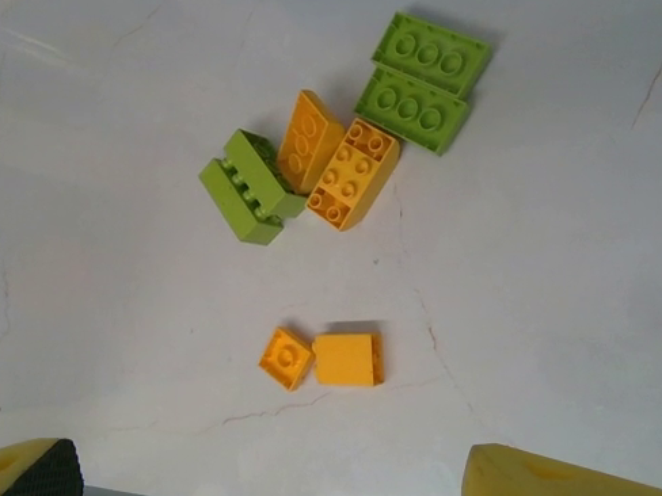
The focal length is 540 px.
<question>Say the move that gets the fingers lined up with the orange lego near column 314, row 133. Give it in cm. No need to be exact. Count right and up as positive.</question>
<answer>[+3, +0]</answer>
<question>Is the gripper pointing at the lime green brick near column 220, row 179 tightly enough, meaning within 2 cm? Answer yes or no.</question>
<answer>no</answer>
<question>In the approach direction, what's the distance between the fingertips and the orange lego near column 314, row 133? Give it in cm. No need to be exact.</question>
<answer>26</answer>
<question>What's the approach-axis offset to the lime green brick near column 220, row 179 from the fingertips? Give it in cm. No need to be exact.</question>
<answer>29</answer>
